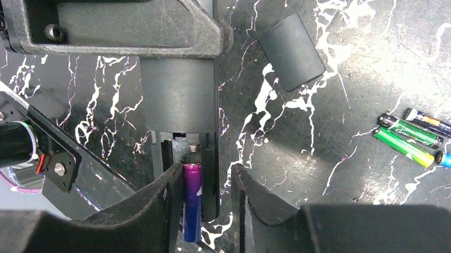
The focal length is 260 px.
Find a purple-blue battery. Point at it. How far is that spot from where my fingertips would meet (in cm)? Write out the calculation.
Where the fingertips would meet: pixel (206, 168), depth ~ 14.9 cm
Purple-blue battery: pixel (192, 209), depth ~ 13.6 cm
Forward = object depth - fingertip depth = 13.6 - 14.9 = -1.3 cm
Right of the fingertips ~ -0.7 cm
Down from the fingertips ~ 2.0 cm
Straight-line distance = sqrt(forward**2 + right**2 + down**2) = sqrt((-1.3)**2 + (-0.7)**2 + 2.0**2) = 2.5 cm
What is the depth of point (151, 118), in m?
0.133
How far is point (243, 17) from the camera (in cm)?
23.6
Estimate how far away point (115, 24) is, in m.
0.112
